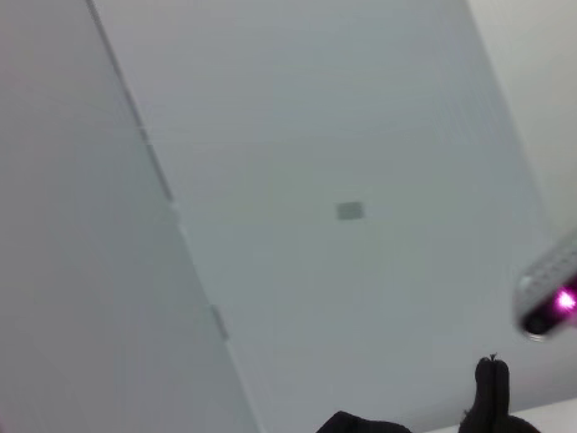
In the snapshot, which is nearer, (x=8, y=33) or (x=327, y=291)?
(x=8, y=33)

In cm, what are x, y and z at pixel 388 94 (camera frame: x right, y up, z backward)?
(11.5, 14.1, -88.1)

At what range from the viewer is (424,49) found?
34.05 inches

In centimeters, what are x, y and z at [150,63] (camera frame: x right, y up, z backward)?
(-17.1, 19.0, -93.6)

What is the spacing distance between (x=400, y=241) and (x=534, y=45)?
0.909 ft

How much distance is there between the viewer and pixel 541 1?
0.90m

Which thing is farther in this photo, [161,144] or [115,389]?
[161,144]

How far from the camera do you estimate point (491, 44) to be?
3.039 ft

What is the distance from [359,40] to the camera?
87.8 centimetres

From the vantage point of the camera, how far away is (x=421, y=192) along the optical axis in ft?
2.92

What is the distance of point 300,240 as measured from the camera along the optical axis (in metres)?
0.93

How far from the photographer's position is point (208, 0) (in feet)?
2.98

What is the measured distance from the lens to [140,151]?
3.040 feet

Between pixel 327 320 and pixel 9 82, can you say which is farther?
pixel 327 320

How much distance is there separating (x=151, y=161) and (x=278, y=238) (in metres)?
0.19

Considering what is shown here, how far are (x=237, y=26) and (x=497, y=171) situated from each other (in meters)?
0.35

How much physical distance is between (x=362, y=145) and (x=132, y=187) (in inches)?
10.76

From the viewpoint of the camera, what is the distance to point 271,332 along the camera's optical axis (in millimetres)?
960

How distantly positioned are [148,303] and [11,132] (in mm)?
244

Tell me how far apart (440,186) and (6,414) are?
53.3cm

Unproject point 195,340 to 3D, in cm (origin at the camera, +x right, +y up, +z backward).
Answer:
(-11.1, -14.7, -89.9)
